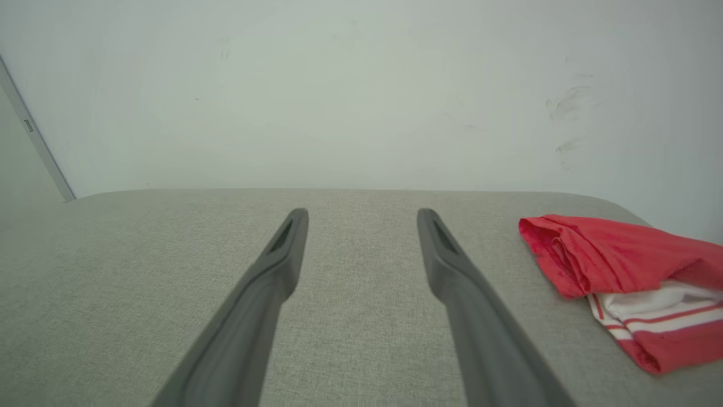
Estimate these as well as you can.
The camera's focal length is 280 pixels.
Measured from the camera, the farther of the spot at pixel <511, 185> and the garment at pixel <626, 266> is the spot at pixel <511, 185>.
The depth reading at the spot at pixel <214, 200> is 504mm.
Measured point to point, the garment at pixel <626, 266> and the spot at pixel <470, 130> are 443mm apart.
